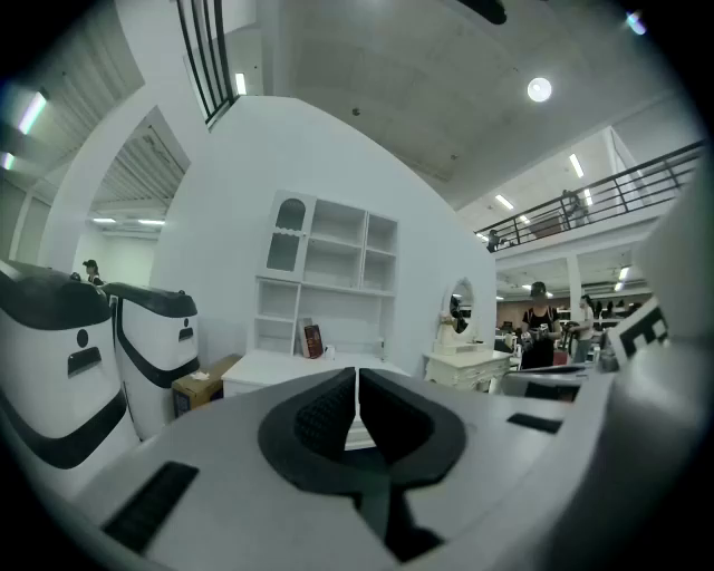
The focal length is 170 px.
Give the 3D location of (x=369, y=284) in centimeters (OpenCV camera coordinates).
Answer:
(12.8, 0.6, 150.0)

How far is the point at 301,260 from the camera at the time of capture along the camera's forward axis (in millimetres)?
1096

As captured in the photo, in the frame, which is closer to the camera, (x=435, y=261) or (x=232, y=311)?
(x=232, y=311)

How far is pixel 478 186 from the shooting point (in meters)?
4.235

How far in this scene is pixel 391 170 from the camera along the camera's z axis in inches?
68.15

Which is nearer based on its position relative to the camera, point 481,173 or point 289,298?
point 289,298

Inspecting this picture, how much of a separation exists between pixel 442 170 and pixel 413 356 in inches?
236.47

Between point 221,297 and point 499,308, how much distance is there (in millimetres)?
8289

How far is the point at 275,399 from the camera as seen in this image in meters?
0.064

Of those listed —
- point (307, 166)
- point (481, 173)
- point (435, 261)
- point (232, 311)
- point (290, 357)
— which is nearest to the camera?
point (290, 357)

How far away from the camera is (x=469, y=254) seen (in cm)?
195.7

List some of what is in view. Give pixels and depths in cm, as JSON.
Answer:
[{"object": "desk", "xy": [293, 365], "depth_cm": 93.3}]

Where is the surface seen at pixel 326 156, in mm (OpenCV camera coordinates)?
(-305, -1339, 1509)

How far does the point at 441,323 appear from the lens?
1.653 metres

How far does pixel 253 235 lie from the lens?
1256 mm

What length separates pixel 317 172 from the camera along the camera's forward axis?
1.461 meters

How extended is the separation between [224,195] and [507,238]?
7446 mm

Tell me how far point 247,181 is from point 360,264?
52.49 inches
